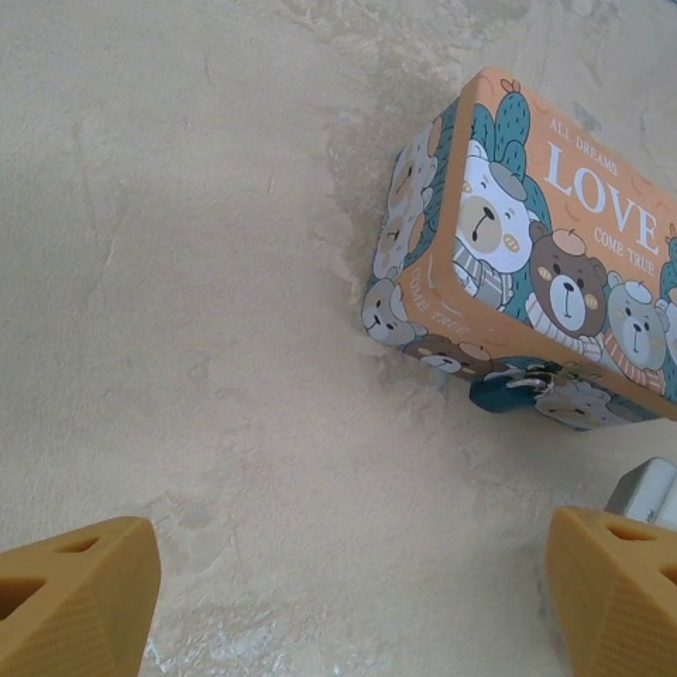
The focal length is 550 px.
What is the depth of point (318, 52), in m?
0.310
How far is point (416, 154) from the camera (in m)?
0.292
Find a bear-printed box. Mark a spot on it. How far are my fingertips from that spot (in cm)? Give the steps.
Where the fingertips would meet: pixel (347, 535), depth ≈ 9.4 cm
Bear-printed box: pixel (540, 274), depth ≈ 23.7 cm
Forward = object depth − fingertip depth = 23.7 − 9.4 = 14.3 cm
Right of the fingertips ≈ 8.5 cm
Down from the fingertips ≈ -6.0 cm
Straight-line distance = √(forward² + right² + down²) = √(14.3² + 8.5² + (-6.0)²) = 17.7 cm
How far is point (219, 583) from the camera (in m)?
0.209
